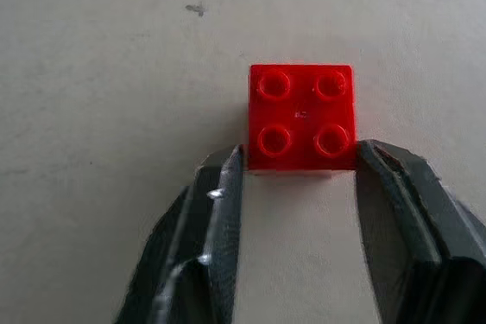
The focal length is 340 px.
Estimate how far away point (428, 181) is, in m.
0.069
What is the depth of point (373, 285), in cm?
7.8
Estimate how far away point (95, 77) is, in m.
0.140
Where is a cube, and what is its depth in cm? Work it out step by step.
Pixel: (302, 114)
Edge pixels: (249, 117), (355, 117)
Size in the image = 355 − 249 = 106 px
Physical size ≈ 3.0 cm
Depth = focal length × physical size / size in the image = 340 × 3.0 / 106 = 9.6 cm
